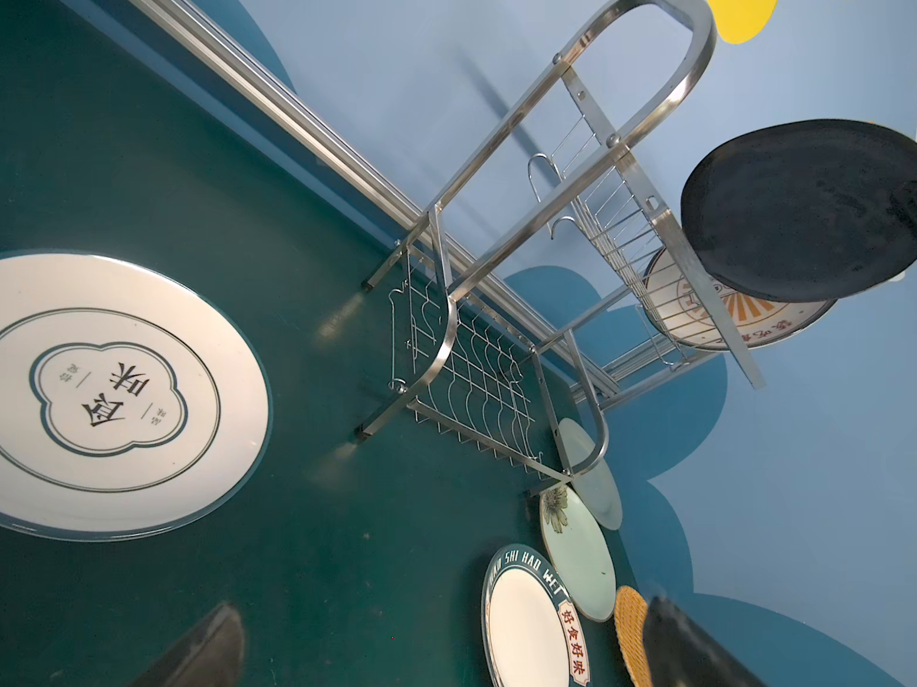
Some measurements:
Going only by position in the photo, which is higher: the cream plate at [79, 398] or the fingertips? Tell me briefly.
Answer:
In the photo, the cream plate at [79, 398] appears higher than the fingertips.
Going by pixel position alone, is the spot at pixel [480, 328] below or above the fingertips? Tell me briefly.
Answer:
In the image, the spot at pixel [480, 328] is above the fingertips.
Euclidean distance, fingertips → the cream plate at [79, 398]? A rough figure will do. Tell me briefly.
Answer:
approx 284 mm
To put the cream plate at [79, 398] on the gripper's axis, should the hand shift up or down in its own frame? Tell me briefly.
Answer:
It's down.
